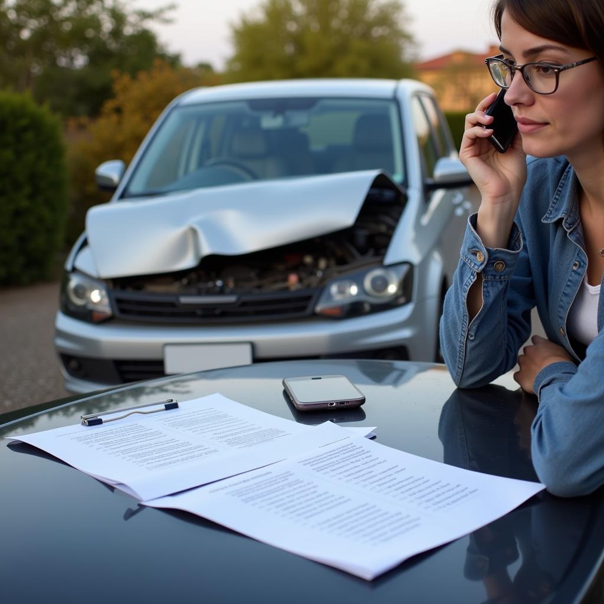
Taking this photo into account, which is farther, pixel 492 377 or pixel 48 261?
pixel 48 261

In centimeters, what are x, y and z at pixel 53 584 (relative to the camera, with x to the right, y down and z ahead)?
(-27, 31, 91)

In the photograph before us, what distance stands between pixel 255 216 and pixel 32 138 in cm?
604

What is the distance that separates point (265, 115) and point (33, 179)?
16.3 ft

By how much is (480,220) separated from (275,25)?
1602 inches

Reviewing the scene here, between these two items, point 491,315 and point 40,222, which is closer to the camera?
point 491,315

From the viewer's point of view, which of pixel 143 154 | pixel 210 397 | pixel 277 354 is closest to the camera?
pixel 210 397

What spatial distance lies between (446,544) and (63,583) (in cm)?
44

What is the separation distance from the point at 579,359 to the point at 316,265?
2.05 metres

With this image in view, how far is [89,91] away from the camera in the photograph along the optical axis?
104 ft

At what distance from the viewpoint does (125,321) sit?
11.6ft

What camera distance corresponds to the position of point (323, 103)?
4.59 metres

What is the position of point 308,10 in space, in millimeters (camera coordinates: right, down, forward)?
(303, -14229, 40031)

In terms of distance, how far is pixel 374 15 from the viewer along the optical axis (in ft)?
128

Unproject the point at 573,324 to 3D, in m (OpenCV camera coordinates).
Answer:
(0.59, 0.05, 1.77)

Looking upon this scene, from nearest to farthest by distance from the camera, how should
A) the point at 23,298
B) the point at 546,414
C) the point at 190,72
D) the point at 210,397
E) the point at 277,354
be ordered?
the point at 546,414, the point at 210,397, the point at 277,354, the point at 23,298, the point at 190,72

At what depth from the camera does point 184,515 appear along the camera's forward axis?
107cm

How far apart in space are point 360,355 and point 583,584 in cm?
245

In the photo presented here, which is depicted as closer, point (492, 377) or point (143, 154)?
point (492, 377)

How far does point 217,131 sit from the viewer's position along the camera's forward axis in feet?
15.0

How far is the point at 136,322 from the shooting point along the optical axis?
351cm

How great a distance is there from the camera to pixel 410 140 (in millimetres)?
4297

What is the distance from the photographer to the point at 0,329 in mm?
6879
